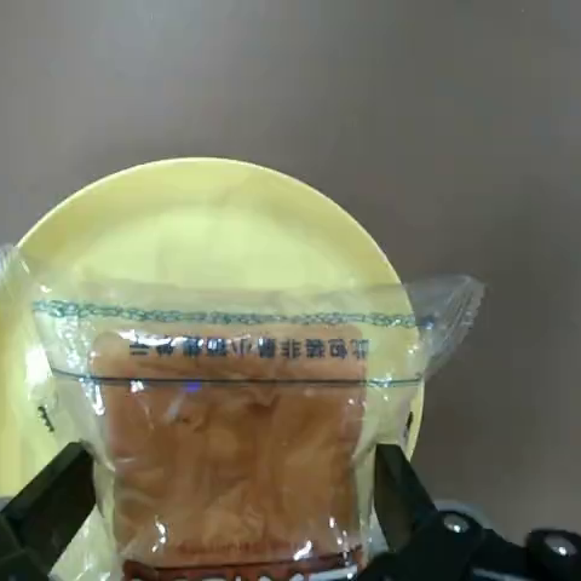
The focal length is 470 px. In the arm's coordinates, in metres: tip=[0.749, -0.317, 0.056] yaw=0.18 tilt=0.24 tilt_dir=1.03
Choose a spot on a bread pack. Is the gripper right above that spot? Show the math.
Bread pack: at (231, 398)
Where the gripper would land: (237, 449)
Gap right in the image: about -0.003 m
Gap up in the image: about 0.021 m
Image right, in the arm's axes = (cos(yaw), sin(yaw)) = (cos(0.18), sin(0.18)) = (0.984, 0.179)
Image up, in the arm's axes = (-sin(yaw), cos(yaw)) = (-0.179, 0.984)
Move = gap right * image right + gap up * image up = -0.003 * (0.984, 0.179) + 0.021 * (-0.179, 0.984) = (-0.007, 0.020) m
Target = tip + move = (0.749, -0.317) + (-0.007, 0.020) = (0.742, -0.297) m
Length of the move = sqrt((-0.007)^2 + 0.020^2) = 0.021 m
Lined up (within 0.02 m)? 0.021 >= 0.02, so no
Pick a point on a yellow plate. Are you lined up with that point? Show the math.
Yellow plate: at (188, 218)
Where the gripper would land: (237, 449)
Gap right in the image: about -0.018 m
Gap up in the image: about 0.088 m
Image right, in the arm's axes = (cos(yaw), sin(yaw)) = (cos(0.18), sin(0.18)) = (0.984, 0.179)
Image up, in the arm's axes = (-sin(yaw), cos(yaw)) = (-0.179, 0.984)
Move = gap right * image right + gap up * image up = -0.018 * (0.984, 0.179) + 0.088 * (-0.179, 0.984) = (-0.033, 0.083) m
Target = tip + move = (0.749, -0.317) + (-0.033, 0.083) = (0.716, -0.234) m
Length of the move = sqrt((-0.033)^2 + 0.083^2) = 0.089 m
Lined up (within 0.02 m)? 0.089 >= 0.02, so no
